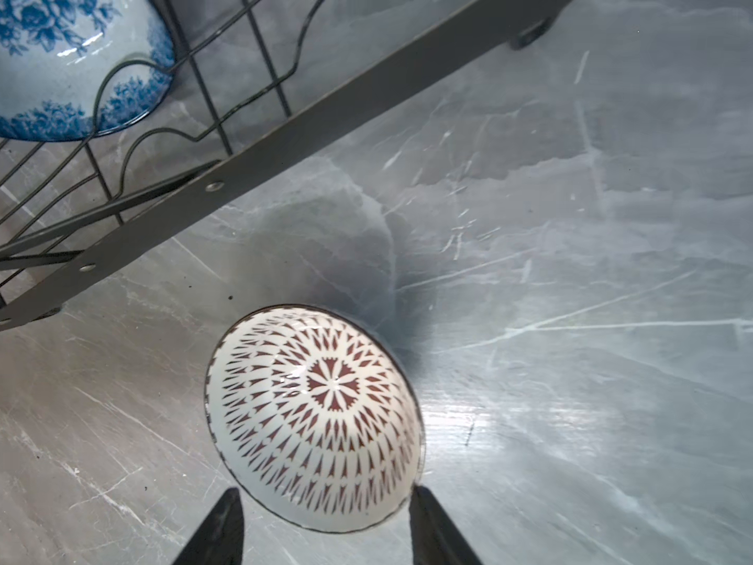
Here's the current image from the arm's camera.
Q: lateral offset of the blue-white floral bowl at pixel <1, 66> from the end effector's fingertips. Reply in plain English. Seen from the wrist camera, the blue-white floral bowl at pixel <1, 66> is offset from the fingertips by 16.9 cm left.
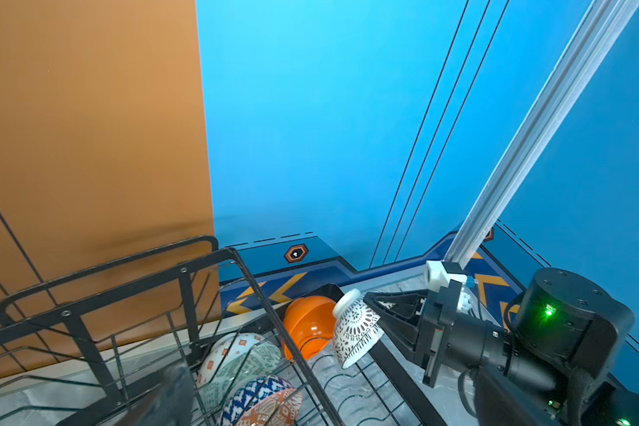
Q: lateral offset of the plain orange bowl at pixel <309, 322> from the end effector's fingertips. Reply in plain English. Seen from the wrist camera, the plain orange bowl at pixel <309, 322> is offset from the fingertips by 3.8 cm left.
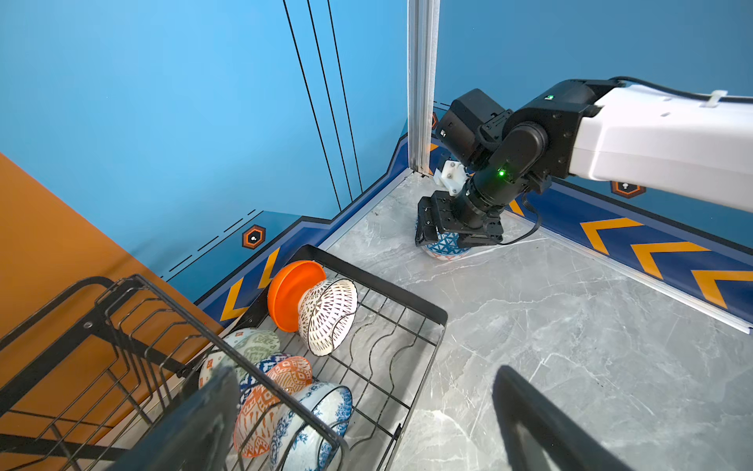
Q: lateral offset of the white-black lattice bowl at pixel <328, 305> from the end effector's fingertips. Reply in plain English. Seen from the wrist camera, the white-black lattice bowl at pixel <328, 305> is offset from the fingertips by 5.6 cm left.
